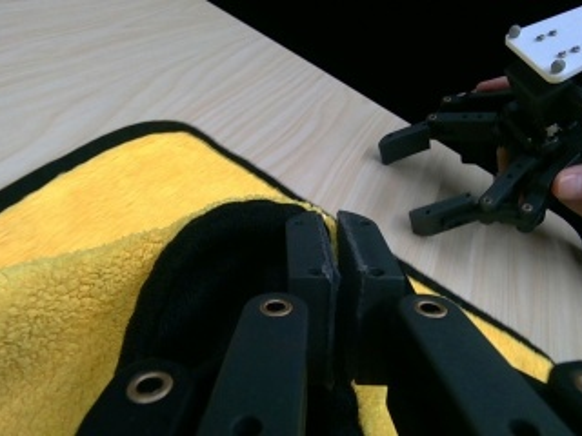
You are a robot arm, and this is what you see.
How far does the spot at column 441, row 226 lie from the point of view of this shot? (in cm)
Roughly 26.2 cm.
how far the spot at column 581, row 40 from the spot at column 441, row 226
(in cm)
Around 13.1 cm.
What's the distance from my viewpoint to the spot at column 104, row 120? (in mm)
Somewhere near 238 mm.
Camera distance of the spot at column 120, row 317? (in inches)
Estimated at 4.9 in.
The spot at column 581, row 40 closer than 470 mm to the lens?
Yes
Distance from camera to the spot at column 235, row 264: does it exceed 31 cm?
No
